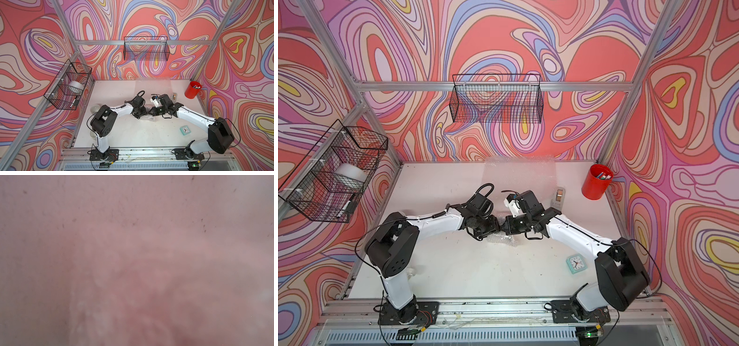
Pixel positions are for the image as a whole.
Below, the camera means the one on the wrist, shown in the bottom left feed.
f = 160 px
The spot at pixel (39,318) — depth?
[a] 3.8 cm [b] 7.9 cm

[b]

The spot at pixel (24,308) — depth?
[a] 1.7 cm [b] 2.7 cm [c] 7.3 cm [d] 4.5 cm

[c]

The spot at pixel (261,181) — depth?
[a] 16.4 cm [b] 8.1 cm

[a]

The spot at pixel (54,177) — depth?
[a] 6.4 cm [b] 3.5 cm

[a]

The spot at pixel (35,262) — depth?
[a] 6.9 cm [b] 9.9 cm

[a]

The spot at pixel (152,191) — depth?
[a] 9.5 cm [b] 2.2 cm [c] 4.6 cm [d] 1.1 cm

[a]

